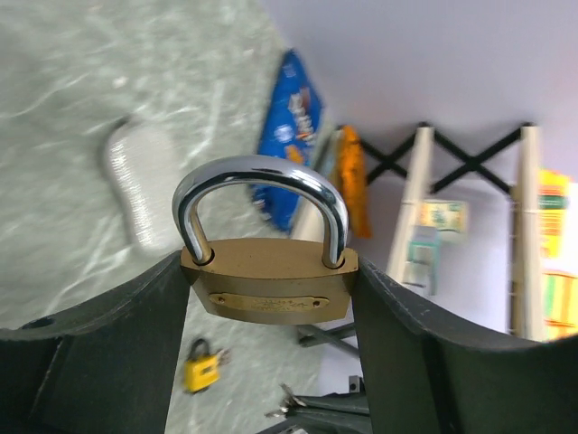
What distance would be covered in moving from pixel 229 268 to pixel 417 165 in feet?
2.254

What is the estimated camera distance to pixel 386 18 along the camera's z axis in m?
0.561

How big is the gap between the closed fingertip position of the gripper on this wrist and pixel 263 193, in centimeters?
43.0

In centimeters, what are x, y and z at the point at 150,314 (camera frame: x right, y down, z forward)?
(-3.8, 2.6, 9.7)

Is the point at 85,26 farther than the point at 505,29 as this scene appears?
No

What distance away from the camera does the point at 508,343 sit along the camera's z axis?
2.37 inches

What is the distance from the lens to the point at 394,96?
74.0cm

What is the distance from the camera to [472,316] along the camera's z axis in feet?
2.865

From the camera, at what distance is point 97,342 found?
7.0 centimetres

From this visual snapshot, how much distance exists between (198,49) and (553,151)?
0.801 m

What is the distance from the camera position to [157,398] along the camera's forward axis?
10.3cm

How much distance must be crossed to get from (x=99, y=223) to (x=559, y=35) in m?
0.687

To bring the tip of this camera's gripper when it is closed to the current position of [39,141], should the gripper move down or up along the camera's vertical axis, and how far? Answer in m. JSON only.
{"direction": "up", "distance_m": 0.085}

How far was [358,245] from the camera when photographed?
99.3 cm

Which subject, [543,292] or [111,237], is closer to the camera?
[111,237]

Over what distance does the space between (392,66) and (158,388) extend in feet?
2.271

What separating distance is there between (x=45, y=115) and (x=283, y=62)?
43.6 cm

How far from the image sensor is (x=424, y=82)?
2.240 feet

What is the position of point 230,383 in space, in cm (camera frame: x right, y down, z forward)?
(-9.5, 27.3, 58.4)

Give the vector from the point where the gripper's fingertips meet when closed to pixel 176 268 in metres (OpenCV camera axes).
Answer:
(-0.032, -0.001, -0.028)

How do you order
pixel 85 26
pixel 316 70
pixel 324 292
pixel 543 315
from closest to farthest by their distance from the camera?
pixel 324 292
pixel 85 26
pixel 543 315
pixel 316 70

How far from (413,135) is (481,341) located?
0.859 metres

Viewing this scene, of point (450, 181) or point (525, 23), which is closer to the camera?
point (525, 23)

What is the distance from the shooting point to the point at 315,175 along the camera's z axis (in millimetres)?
99

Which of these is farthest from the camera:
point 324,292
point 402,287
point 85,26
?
point 85,26

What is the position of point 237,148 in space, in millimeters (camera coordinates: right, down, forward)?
(-78, -110, 553)

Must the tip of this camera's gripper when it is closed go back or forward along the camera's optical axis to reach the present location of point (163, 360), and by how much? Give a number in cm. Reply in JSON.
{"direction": "back", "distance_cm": 4.2}
